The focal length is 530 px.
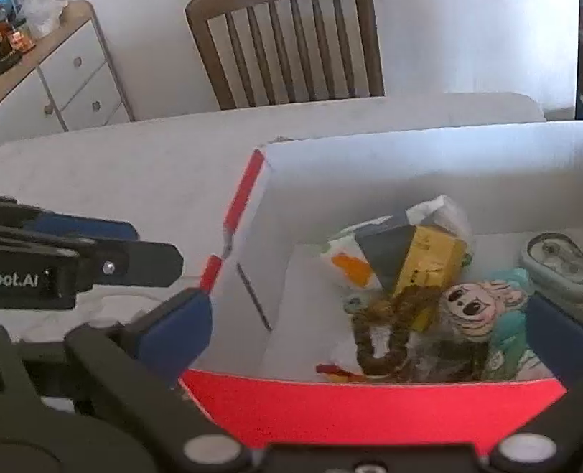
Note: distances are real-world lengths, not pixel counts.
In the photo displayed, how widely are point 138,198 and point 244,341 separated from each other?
0.290 m

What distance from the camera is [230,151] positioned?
1.993 ft

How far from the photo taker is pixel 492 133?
1.165 feet

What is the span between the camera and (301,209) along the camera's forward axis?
0.434 meters

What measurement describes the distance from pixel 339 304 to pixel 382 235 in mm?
66

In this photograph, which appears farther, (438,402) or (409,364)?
(409,364)

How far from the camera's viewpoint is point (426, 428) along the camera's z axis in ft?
0.847

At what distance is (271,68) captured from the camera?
49.17 inches

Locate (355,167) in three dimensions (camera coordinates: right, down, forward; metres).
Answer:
(0.048, -0.052, 0.399)

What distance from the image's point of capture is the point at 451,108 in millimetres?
567

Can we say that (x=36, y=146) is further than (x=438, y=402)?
Yes

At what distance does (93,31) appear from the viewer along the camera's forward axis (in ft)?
4.159

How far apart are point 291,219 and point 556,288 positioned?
0.710 ft

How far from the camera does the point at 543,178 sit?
1.201ft

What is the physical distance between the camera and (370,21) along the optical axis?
108.5cm

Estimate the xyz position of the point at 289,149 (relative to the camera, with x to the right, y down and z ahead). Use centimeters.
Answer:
(-0.2, -6.5, 40.1)

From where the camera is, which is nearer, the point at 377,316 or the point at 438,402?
the point at 438,402

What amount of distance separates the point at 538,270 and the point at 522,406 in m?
0.152

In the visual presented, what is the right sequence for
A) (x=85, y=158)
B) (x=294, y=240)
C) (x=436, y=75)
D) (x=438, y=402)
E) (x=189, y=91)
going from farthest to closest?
1. (x=189, y=91)
2. (x=436, y=75)
3. (x=85, y=158)
4. (x=294, y=240)
5. (x=438, y=402)

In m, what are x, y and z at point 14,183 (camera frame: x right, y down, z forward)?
(-0.402, -0.063, 0.693)

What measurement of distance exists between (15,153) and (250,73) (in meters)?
0.661

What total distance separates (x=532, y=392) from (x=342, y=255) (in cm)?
19.2

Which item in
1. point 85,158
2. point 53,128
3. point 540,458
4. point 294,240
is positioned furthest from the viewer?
point 53,128
